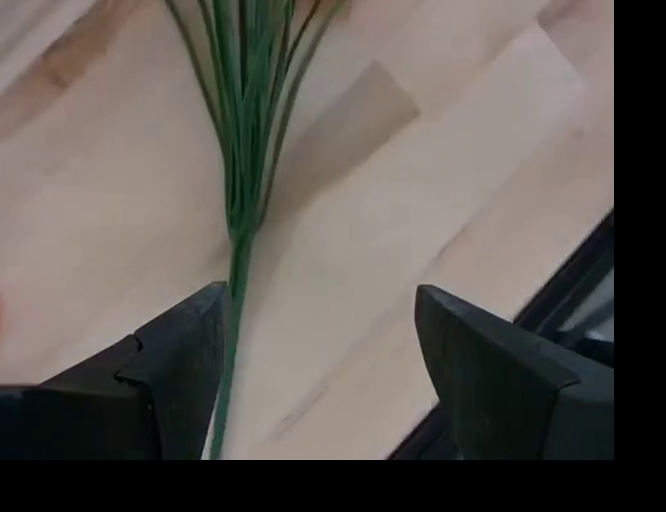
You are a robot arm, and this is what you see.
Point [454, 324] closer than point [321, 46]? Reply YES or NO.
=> YES
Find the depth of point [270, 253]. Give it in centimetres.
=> 17.9 cm
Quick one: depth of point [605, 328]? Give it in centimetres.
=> 18.6 cm
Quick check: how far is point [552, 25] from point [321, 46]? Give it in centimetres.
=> 11.1 cm
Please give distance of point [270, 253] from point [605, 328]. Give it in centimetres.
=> 15.2 cm
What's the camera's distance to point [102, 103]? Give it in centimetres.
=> 16.2 cm
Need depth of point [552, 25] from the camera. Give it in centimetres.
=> 19.7 cm
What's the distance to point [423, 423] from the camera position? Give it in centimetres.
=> 19.7 cm
